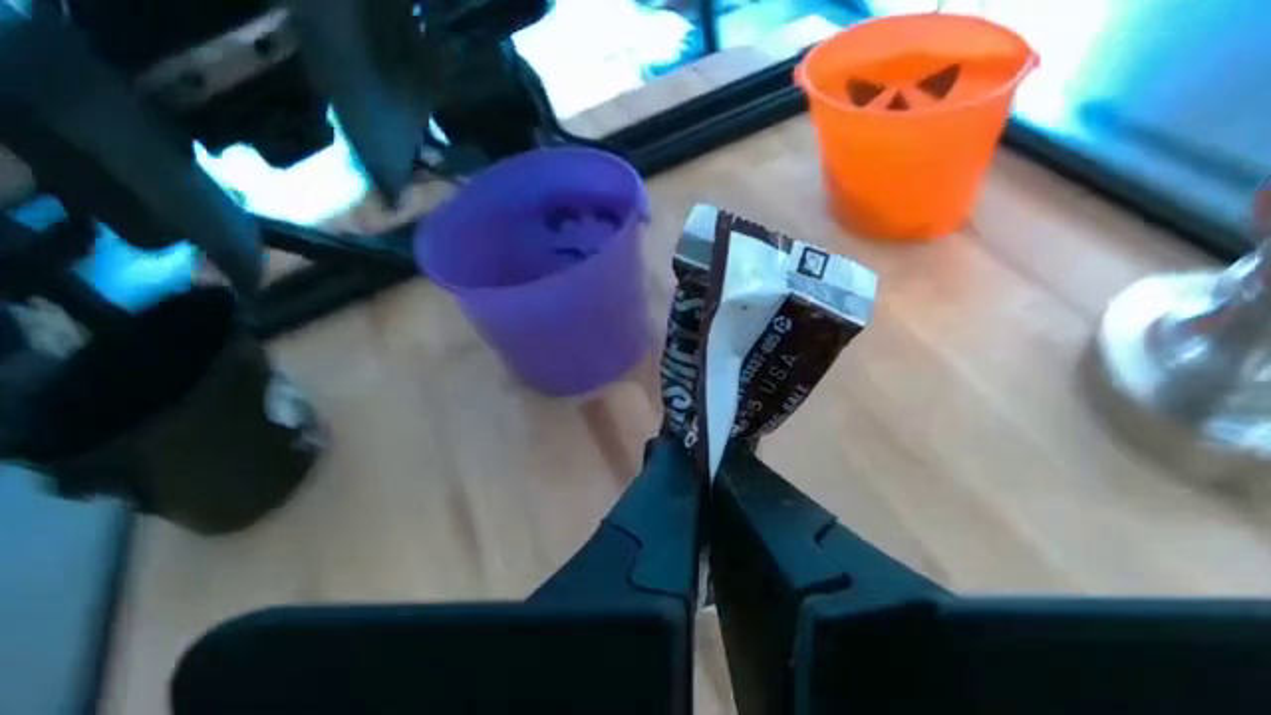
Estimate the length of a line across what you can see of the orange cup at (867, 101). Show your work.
Actual size ≈ 14.7 cm
Opposite edges: (796, 69), (990, 157)
Apparent size = √((990 − 796)² + (157 − 69)²) = 213 px
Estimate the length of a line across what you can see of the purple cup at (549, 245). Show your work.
Actual size ≈ 17.0 cm
Opposite edges: (483, 172), (646, 352)
Apparent size = √((646 − 483)² + (352 − 172)²) = 243 px
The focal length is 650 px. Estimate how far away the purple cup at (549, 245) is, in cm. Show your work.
Distance = focal length × actual size / apparent size = 650 × 17.0 / 243 = 45.5 cm
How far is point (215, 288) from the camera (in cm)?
43.2
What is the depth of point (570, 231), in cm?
49.1
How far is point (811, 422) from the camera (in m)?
0.400
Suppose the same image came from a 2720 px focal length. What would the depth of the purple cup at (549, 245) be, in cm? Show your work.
Distance = focal length × actual size / apparent size = 2720 × 17.0 / 243 = 190.3 cm
